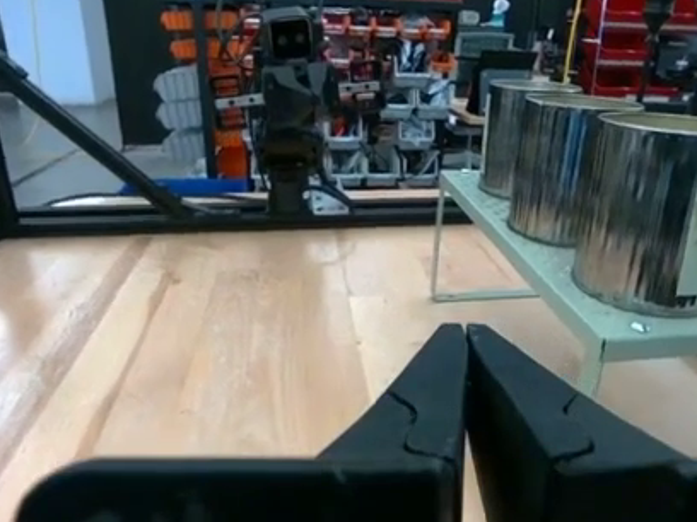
1. How far away from the viewer does the spot at pixel (351, 403) sit, in cm?
approximately 42.0 cm
2. Estimate the camera's range to the spot at pixel (378, 57). Measure in cm.
approximately 226.6 cm
3. Along the viewing direction, how far away is the spot at pixel (332, 103), in cm?
approximately 58.7 cm
4. Tell me how far into the scene the spot at pixel (501, 509) sits, measured from the camera. Measure in cm.
approximately 7.6 cm
5. the depth at the spot at pixel (16, 14), in cm?
approximately 427.3 cm
6. From the camera, how far is the spot at pixel (207, 33), in cm?
approximately 254.4 cm
